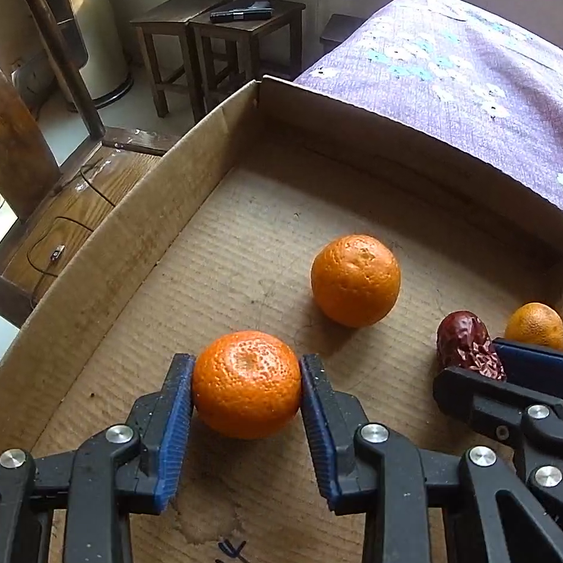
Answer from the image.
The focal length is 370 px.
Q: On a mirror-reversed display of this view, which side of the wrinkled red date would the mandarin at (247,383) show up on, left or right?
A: right
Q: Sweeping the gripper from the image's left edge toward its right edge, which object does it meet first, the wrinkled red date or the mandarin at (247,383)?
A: the mandarin
